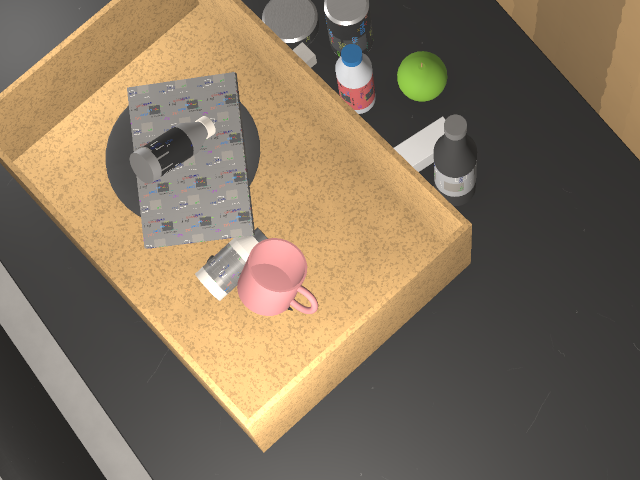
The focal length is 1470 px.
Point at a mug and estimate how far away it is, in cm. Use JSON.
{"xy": [274, 279], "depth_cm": 207.4}
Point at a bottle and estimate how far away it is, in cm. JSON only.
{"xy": [455, 162], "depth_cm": 199.3}
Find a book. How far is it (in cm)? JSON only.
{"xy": [203, 179], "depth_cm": 208.7}
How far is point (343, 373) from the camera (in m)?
2.04
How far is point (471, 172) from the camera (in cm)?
203.5
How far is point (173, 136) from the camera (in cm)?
202.1
